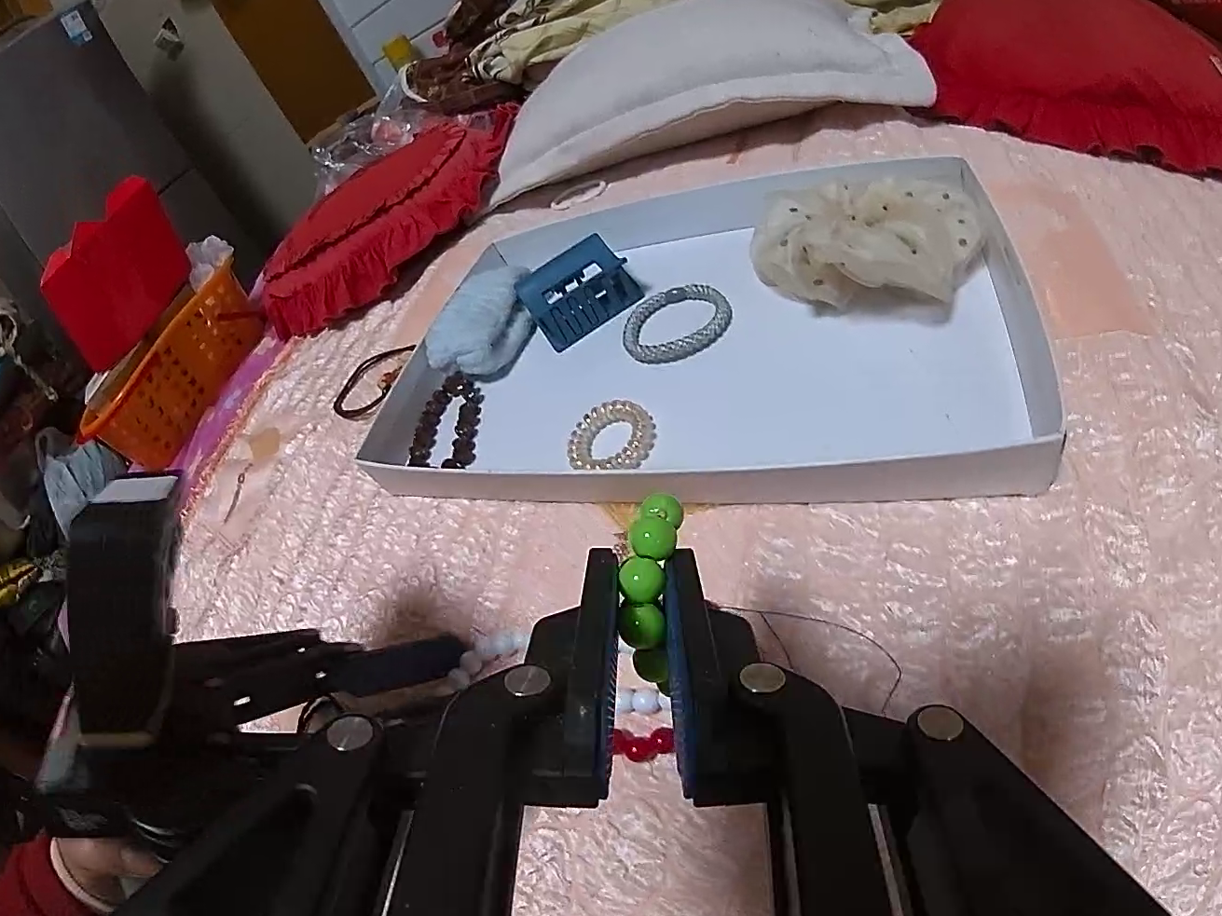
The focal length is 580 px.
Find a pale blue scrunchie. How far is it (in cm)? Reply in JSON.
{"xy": [472, 323], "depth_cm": 33.6}
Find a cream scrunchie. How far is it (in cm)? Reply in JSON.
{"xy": [869, 248], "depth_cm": 23.2}
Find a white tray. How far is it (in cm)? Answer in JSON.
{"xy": [1045, 414], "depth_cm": 17.2}
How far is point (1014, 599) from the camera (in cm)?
15.3
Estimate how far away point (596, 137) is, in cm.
44.6
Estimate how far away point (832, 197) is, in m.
0.28
